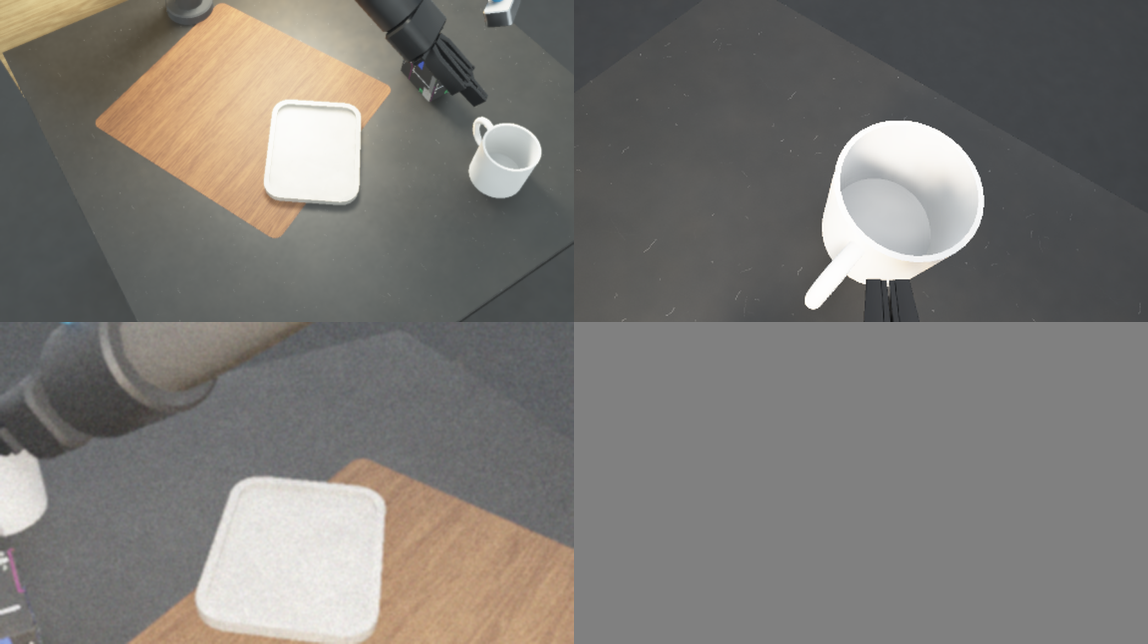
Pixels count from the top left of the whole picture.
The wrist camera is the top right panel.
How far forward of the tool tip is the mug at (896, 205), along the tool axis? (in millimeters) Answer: around 138 mm
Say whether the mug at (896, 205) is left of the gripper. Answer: no
